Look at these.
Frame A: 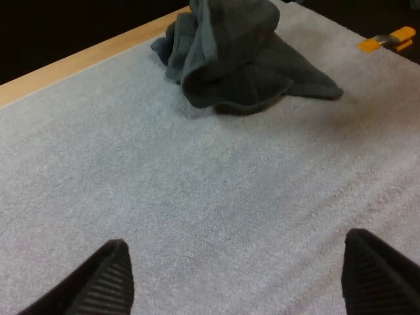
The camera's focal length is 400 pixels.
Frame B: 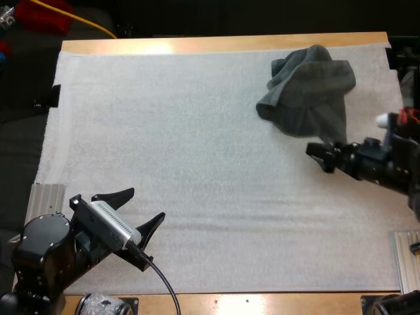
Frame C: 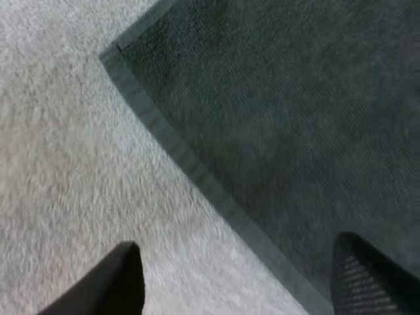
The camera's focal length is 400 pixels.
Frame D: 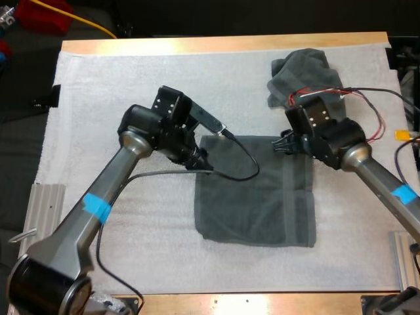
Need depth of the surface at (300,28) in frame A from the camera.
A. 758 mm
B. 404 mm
A
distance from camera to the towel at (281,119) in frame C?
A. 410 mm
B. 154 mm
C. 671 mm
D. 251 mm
D
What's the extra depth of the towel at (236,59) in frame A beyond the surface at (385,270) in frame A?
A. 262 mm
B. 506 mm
B
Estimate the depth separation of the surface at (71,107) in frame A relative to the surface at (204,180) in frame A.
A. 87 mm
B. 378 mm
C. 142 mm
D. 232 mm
A
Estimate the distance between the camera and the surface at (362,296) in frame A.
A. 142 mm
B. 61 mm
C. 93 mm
C
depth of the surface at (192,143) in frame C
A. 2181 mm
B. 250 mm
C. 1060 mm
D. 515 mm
B
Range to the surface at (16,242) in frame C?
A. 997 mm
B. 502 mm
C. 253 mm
C
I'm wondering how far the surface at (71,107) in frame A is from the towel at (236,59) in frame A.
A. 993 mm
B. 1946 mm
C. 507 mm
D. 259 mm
D
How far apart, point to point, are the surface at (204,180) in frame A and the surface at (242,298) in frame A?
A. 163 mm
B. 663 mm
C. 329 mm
A
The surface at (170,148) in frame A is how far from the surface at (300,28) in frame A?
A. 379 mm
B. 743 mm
A
